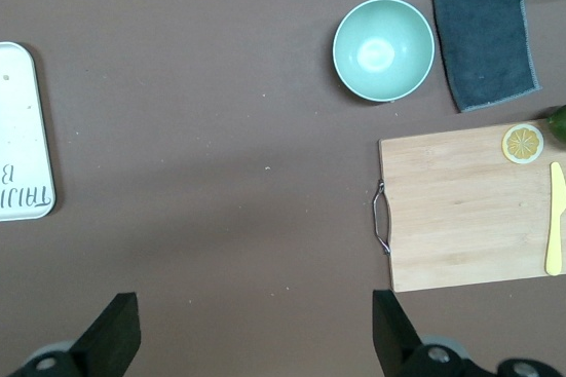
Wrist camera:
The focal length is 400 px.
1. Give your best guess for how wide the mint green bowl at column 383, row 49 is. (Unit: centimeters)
13.0 cm
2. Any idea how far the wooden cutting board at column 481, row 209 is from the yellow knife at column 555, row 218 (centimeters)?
11.1 cm
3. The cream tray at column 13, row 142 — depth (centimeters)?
59.4 cm
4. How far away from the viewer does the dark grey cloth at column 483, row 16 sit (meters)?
0.559 m
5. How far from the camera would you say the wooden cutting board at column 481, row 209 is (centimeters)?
59.0 cm
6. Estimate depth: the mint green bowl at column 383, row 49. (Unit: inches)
22.1 in
